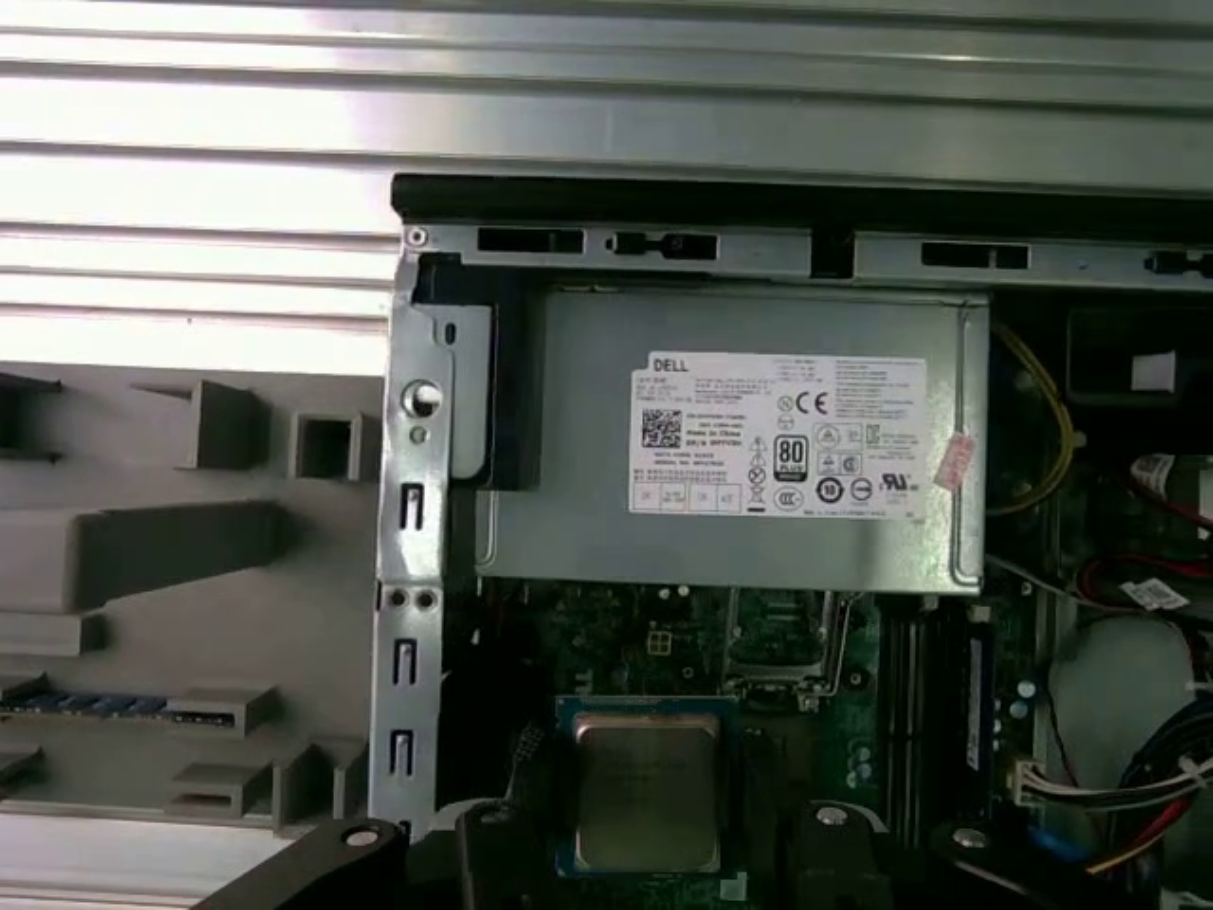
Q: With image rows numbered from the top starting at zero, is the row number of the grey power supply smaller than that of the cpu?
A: yes
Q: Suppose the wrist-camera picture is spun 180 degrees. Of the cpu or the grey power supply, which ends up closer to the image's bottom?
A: the grey power supply
